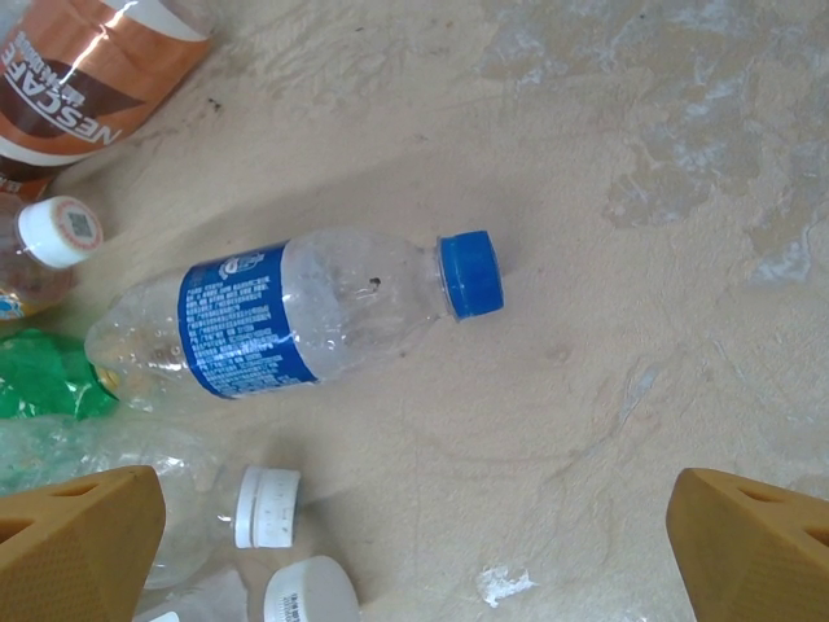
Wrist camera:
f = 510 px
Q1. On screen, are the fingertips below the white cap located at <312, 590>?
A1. no

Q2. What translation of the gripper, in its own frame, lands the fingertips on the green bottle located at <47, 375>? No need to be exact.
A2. 17 cm left, 6 cm down, 12 cm forward

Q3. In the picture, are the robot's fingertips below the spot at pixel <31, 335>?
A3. yes

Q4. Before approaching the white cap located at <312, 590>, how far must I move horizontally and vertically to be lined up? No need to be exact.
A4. 4 cm left, 10 cm down

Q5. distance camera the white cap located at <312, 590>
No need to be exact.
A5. ~19 cm

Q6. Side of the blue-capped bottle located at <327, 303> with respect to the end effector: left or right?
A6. left

